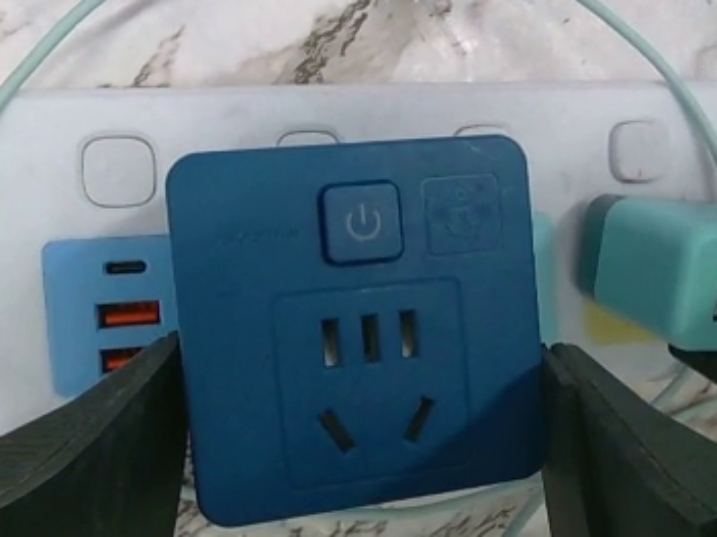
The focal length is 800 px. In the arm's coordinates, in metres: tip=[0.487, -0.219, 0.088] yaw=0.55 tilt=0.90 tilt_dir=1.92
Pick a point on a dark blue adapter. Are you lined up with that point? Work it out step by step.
Dark blue adapter: pixel (364, 344)
Going straight down, the gripper lands at: (373, 362)
Error right in the picture ≈ -0.005 m
Error up in the picture ≈ 0.005 m
Picture right, in the arm's axes = (cos(yaw), sin(yaw)) = (cos(0.55), sin(0.55)) = (0.853, 0.523)
Picture up, in the arm's axes = (-sin(yaw), cos(yaw)) = (-0.523, 0.853)
Move = error right × picture right + error up × picture up = -0.005 × (0.853, 0.523) + 0.005 × (-0.523, 0.853) = (-0.007, 0.002) m
Goal = tip + move = (0.487, -0.219) + (-0.007, 0.002) = (0.480, -0.217) m
Length of the move = √((-0.007)² + 0.002²) = 0.007 m
Lined up (within 0.02 m)? 0.007 < 0.02, so yes
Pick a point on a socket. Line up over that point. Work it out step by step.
Socket: pixel (709, 109)
Going straight down, the gripper lands at: (373, 362)
Error right in the picture ≈ 0.099 m
Error up in the picture ≈ 0.060 m
Picture right, in the arm's axes = (cos(yaw), sin(yaw)) = (cos(0.55), sin(0.55)) = (0.853, 0.523)
Picture up, in the arm's axes = (-sin(yaw), cos(yaw)) = (-0.523, 0.853)
Move = error right × picture right + error up × picture up = 0.099 × (0.853, 0.523) + 0.060 × (-0.523, 0.853) = (0.053, 0.103) m
Goal = tip + move = (0.487, -0.219) + (0.053, 0.103) = (0.540, -0.116) m
Length of the move = √(0.053² + 0.103²) = 0.116 m
Lined up to begin with (within 0.02 m)? 0.116 ≥ 0.02, so no
